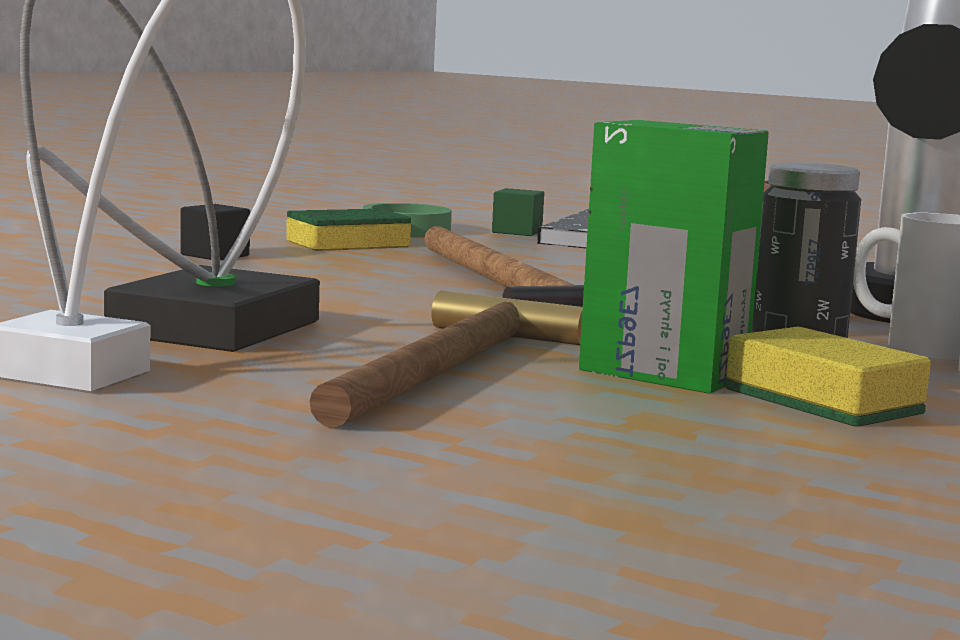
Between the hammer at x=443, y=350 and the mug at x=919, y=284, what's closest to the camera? hammer
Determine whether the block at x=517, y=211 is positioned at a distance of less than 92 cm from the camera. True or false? False
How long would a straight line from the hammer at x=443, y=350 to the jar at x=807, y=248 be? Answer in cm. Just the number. 25.7
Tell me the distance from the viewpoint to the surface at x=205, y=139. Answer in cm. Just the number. 257.8
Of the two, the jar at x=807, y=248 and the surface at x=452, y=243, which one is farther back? surface at x=452, y=243
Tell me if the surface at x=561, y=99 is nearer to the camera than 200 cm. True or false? False
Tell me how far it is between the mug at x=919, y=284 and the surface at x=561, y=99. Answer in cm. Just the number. 362.1
